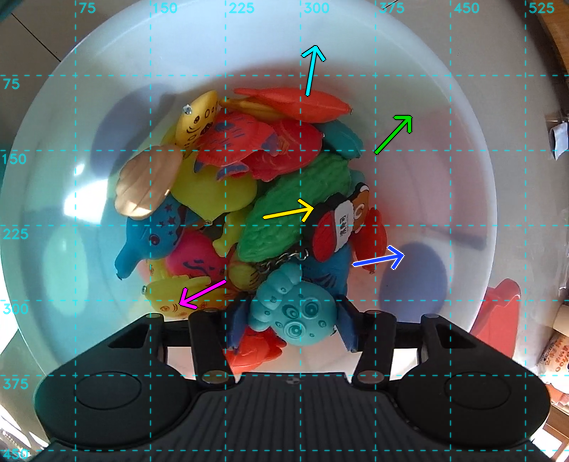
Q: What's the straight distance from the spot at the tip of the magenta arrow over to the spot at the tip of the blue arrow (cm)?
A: It comes to 11.1 centimetres.
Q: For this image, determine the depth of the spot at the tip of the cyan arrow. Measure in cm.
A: Close to 8.6 centimetres.
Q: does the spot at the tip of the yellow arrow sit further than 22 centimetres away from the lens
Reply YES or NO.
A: NO
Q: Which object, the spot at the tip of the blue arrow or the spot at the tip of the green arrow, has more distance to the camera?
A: That would be the spot at the tip of the blue arrow.
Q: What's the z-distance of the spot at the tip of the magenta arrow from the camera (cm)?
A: Roughly 10.6 centimetres.
